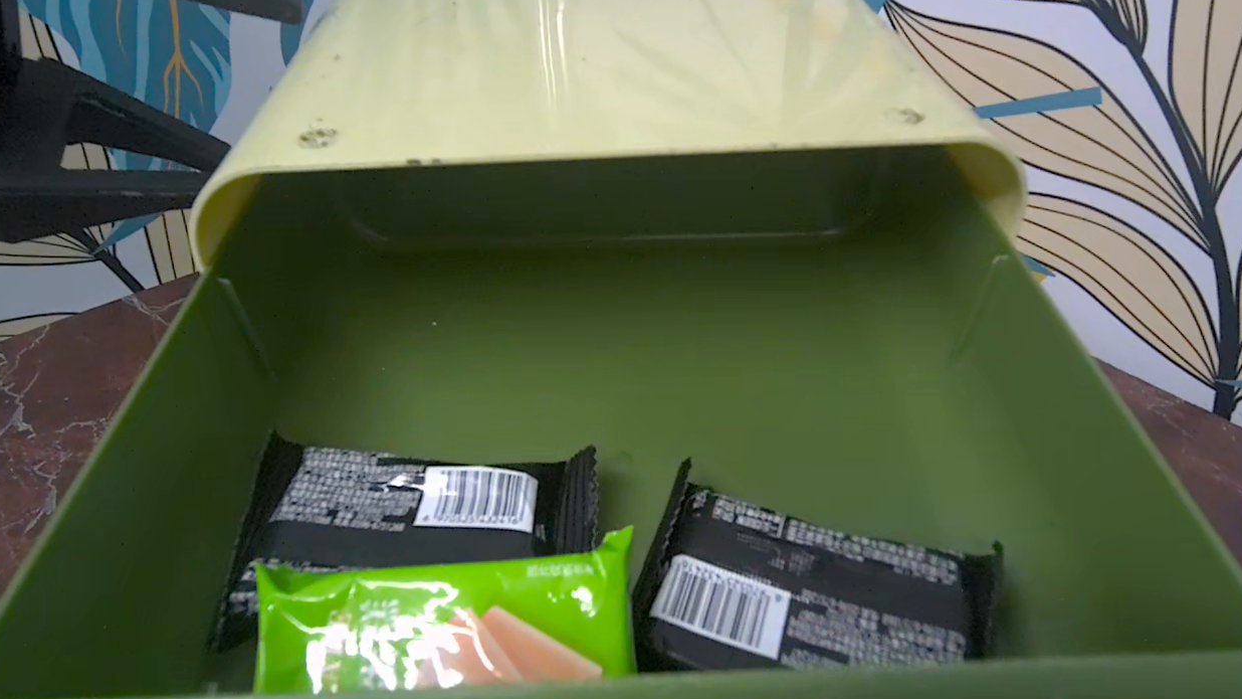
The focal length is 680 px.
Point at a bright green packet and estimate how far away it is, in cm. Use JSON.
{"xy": [352, 629], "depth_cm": 12.3}
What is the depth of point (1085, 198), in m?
0.446
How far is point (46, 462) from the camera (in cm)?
40.1
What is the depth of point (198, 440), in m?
0.148
